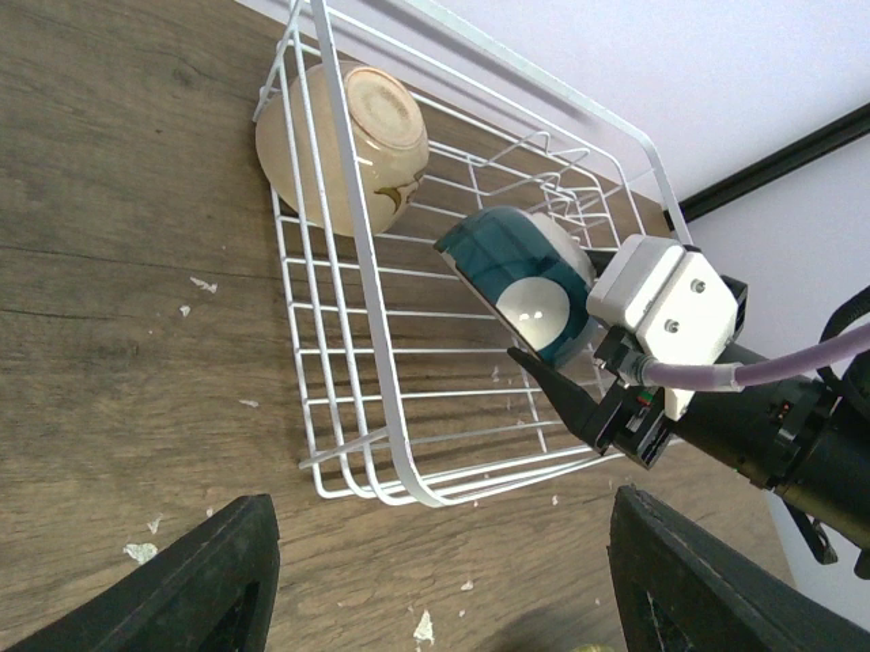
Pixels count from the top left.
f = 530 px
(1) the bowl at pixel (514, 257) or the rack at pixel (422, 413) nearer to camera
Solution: bowl
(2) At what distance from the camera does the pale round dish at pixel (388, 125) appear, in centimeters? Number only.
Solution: 32.8
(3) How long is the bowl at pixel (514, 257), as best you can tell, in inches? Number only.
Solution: 3.9
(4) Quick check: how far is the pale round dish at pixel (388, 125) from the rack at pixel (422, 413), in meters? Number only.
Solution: 0.189
